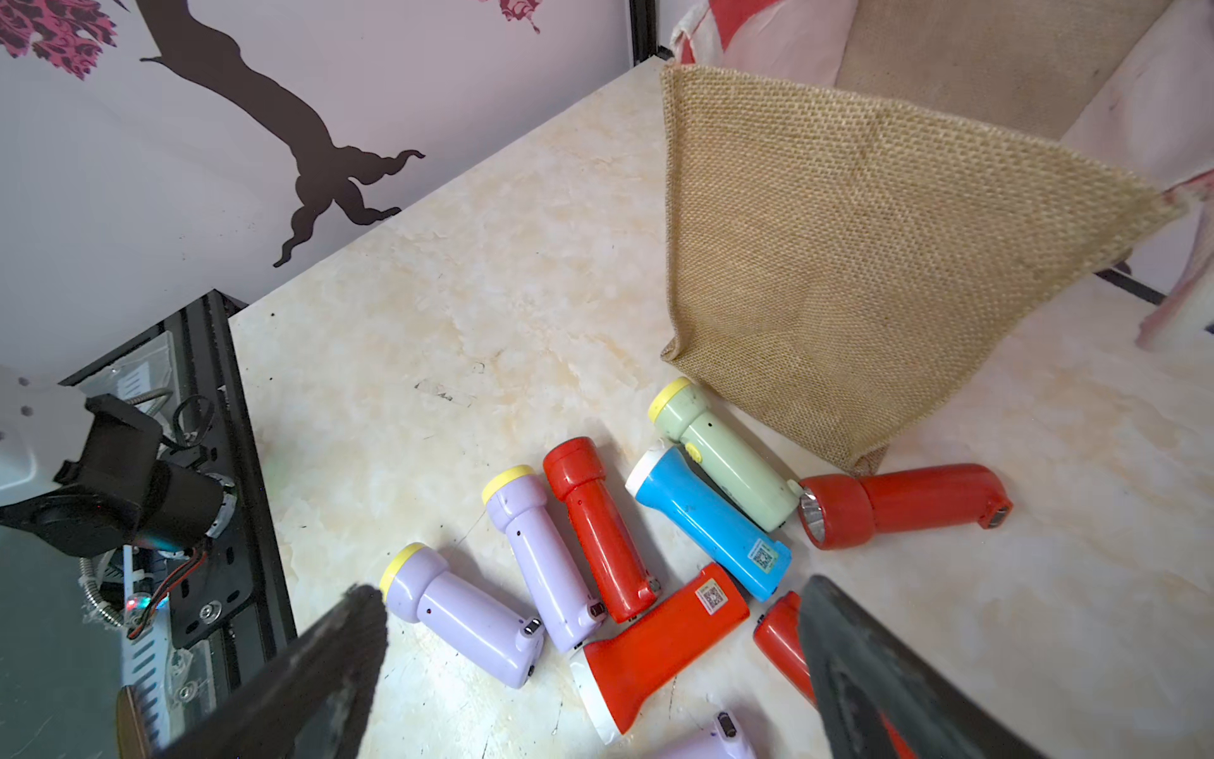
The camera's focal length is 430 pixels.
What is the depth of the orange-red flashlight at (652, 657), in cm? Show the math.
Physical size ≈ 11.5 cm
Endpoints: (583, 704), (743, 597)
Apparent size = √((743 - 583)² + (704 - 597)²) = 192 px
Distance = focal length × physical size / apparent size = 430 × 11.5 / 192 = 25.8 cm
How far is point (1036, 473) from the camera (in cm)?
30.5
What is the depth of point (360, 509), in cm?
38.2
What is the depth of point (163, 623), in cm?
35.7
